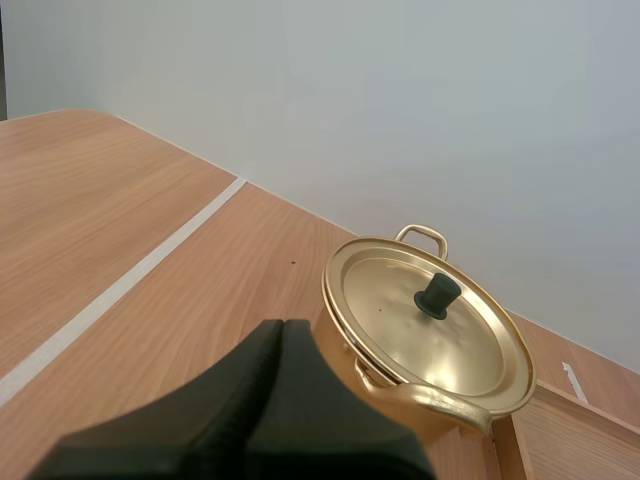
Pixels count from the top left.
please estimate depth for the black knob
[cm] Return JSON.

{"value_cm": 27.3}

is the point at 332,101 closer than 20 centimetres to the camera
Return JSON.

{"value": false}

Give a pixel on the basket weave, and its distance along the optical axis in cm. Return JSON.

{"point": null, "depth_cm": null}

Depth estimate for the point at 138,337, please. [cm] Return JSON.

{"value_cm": 25.4}

